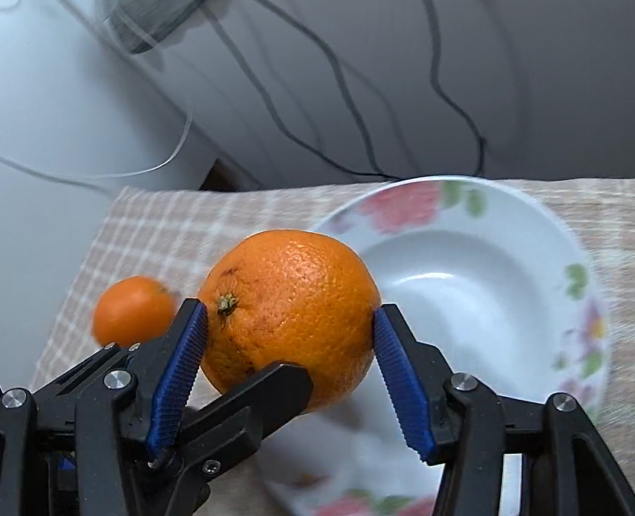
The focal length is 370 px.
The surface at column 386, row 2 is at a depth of 0.27 m.
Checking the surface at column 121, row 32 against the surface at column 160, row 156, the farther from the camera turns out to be the surface at column 160, row 156.
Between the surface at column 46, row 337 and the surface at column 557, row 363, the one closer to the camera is the surface at column 557, row 363.
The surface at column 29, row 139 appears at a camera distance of 0.35 m.
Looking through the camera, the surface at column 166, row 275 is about 0.32 m away.
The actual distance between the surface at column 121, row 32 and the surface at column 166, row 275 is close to 0.35 m.
